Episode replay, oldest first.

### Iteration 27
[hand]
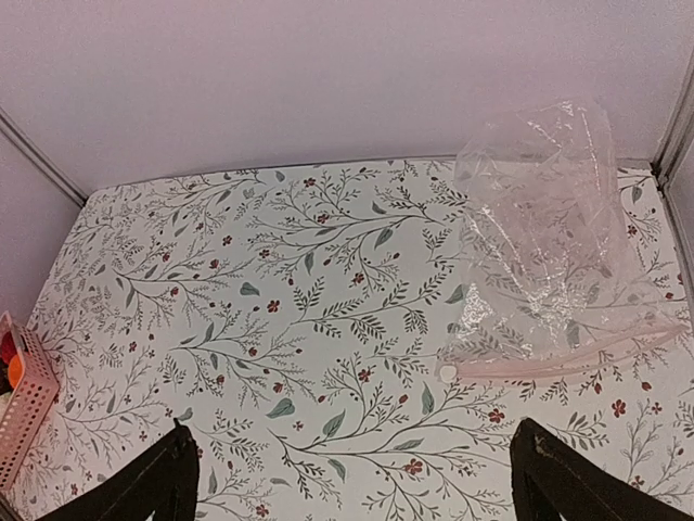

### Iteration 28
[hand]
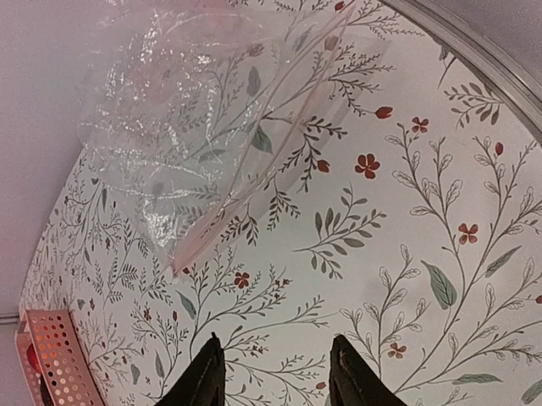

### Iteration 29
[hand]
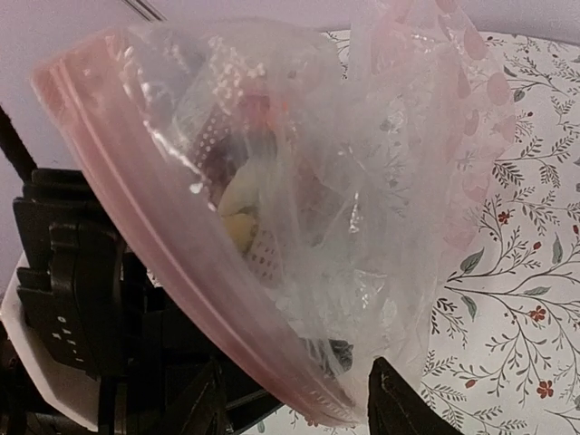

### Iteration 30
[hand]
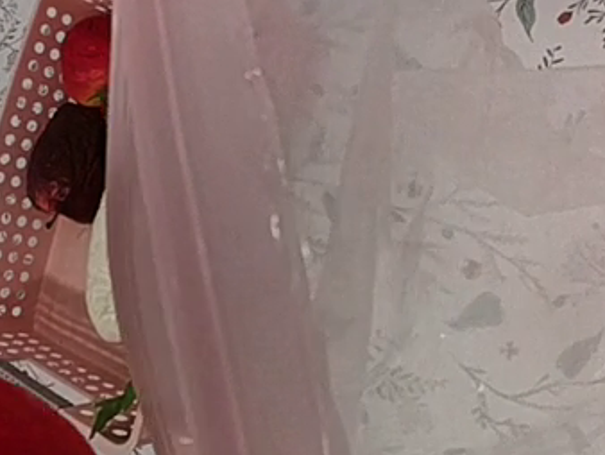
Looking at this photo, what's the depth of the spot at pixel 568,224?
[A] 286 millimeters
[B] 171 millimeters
A
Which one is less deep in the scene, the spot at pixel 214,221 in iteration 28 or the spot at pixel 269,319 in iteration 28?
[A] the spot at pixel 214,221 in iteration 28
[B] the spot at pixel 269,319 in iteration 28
B
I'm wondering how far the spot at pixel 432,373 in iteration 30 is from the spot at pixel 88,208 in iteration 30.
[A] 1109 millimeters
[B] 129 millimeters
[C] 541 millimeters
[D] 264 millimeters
D
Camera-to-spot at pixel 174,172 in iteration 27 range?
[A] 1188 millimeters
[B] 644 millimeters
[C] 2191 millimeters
B
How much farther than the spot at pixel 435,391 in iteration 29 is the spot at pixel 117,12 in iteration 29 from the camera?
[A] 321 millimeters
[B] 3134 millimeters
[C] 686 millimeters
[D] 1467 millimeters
A
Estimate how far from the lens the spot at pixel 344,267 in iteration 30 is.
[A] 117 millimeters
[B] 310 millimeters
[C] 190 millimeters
B
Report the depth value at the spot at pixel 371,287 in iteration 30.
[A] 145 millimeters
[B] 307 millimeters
B
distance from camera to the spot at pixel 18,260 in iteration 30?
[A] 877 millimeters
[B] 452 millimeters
B
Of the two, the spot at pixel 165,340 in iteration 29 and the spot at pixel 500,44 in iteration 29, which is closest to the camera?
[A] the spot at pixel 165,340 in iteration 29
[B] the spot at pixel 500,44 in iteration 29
A
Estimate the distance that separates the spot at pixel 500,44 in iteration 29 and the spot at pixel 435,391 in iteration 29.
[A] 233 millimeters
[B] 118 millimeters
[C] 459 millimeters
C
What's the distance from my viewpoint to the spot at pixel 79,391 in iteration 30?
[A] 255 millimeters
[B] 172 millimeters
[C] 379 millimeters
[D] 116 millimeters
C
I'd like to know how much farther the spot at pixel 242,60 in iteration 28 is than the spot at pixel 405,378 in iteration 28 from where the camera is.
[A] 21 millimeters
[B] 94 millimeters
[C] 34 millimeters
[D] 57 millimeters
B
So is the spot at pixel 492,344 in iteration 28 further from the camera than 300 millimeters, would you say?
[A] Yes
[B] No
B
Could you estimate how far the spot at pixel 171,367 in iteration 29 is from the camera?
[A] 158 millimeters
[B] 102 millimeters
B
